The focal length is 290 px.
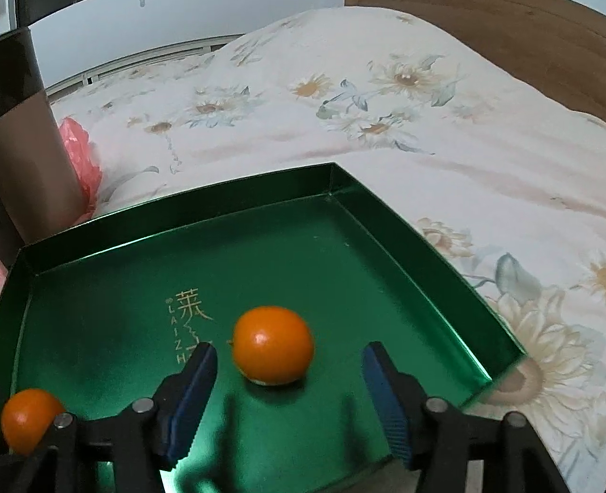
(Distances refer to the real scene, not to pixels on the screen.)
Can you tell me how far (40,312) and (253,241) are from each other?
0.598 feet

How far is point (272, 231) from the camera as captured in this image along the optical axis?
227 mm

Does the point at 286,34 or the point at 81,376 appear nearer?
the point at 81,376

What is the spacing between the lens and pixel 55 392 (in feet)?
0.36

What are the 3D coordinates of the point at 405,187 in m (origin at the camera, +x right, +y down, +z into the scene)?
(0.101, -0.060, 0.274)

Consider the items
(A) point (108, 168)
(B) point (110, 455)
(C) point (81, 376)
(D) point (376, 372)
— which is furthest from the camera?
(A) point (108, 168)

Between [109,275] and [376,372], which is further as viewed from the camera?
[109,275]

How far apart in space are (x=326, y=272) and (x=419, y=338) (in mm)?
76

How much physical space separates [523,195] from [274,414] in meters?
0.33

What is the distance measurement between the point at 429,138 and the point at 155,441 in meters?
0.42

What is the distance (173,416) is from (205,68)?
96.7 centimetres

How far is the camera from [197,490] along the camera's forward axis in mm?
89

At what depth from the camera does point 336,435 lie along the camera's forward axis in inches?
4.58

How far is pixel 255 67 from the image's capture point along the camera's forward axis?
62.3cm

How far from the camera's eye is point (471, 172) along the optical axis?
29.7 centimetres

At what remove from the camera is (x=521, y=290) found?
0.567ft

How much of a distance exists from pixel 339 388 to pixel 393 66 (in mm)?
582

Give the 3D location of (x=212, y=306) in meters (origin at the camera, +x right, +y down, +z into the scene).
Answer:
(-0.055, 0.036, 0.170)

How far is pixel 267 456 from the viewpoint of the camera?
0.11 meters

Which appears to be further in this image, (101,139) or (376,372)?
(101,139)

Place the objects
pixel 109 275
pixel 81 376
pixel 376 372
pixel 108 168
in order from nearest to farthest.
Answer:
pixel 376 372 → pixel 81 376 → pixel 109 275 → pixel 108 168

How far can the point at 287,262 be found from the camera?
0.20m

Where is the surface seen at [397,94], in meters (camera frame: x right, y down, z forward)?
(0.168, -0.272, 0.451)
